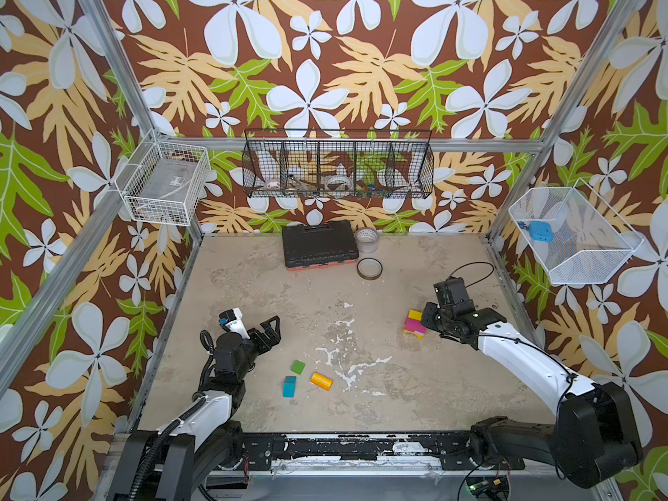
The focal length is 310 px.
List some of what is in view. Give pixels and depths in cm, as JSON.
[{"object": "yellow block", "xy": [419, 336], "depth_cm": 93.3}, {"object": "black base rail", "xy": [455, 451], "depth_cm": 75.4}, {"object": "brown tape roll", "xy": [369, 269], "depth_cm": 111.3}, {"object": "teal wood block", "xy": [289, 382], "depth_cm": 86.6}, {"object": "blue object in basket", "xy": [542, 231], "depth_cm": 87.2}, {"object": "green cube block", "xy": [298, 366], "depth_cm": 89.5}]
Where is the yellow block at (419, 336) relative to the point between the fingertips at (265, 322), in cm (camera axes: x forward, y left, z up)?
5.1, -45.6, -5.1
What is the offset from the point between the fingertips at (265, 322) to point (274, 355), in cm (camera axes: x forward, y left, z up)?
4.5, -1.7, -10.7
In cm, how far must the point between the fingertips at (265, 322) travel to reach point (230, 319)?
13.2
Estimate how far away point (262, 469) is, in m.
0.734
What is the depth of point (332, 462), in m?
0.746
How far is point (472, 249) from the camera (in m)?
1.220
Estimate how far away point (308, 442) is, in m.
0.776
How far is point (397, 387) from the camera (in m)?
0.864
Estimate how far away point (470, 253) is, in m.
1.186
